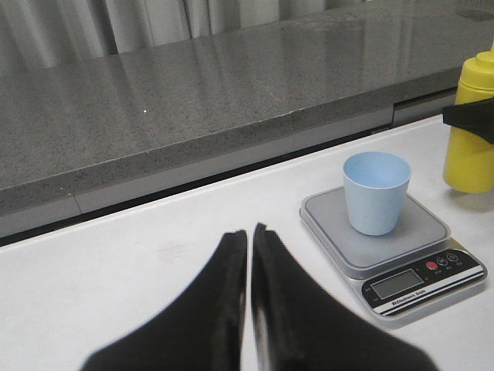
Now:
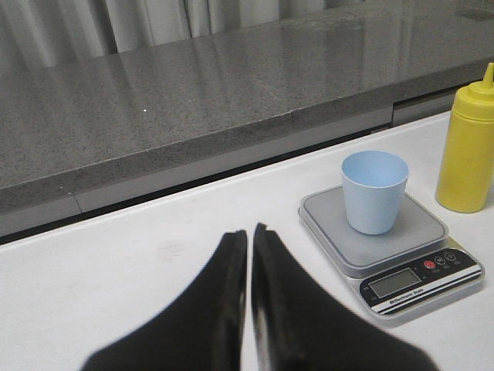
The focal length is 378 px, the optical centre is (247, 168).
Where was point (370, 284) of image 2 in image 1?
[372, 285]
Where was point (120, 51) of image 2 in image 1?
[120, 52]
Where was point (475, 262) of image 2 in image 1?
[477, 263]
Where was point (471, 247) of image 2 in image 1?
[473, 248]
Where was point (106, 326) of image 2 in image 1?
[106, 328]
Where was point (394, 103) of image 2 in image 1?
[395, 104]
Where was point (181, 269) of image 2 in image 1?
[181, 270]
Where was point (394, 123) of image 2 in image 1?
[395, 123]
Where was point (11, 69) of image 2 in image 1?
[11, 70]
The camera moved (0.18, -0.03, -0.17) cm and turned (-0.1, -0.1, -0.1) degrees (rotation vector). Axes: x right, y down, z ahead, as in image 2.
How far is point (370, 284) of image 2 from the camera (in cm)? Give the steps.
Same point in image 1: (372, 285)
Lens distortion: small
With the camera's turn undone = (372, 285) rotated by (0.1, 0.1, 0.1) degrees = (372, 285)
Disparity in x = 372 - 370 = 2 px, too small to triangulate
Estimated depth: about 42.6 cm
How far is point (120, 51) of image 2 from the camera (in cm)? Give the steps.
Same point in image 1: (120, 52)
Lens distortion: small
With the camera's turn undone = (120, 52) rotated by (0.1, 0.1, 0.1) degrees = (121, 51)
Disparity in x = 121 - 120 = 1 px, too small to triangulate
Estimated depth: about 110.9 cm
